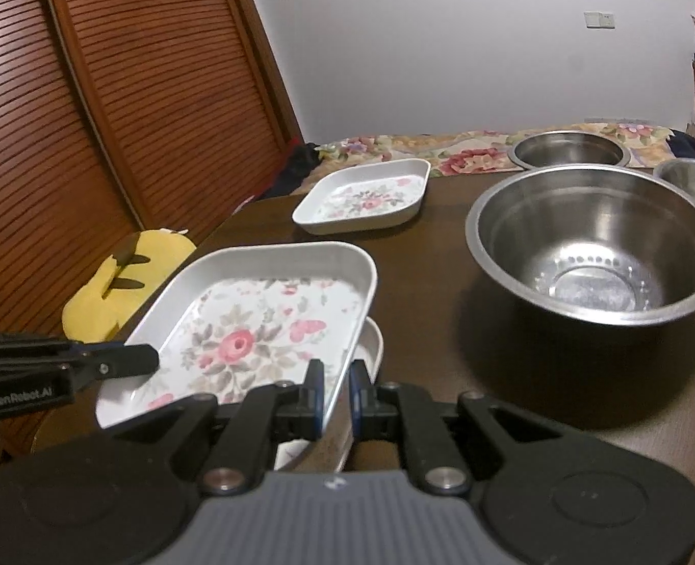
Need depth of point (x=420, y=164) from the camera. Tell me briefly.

Maybe 45.1 cm.

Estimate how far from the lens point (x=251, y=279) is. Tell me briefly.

The camera is 22.7 cm from point (x=251, y=279).

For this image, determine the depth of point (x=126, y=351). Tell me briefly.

It's about 17.8 cm away.

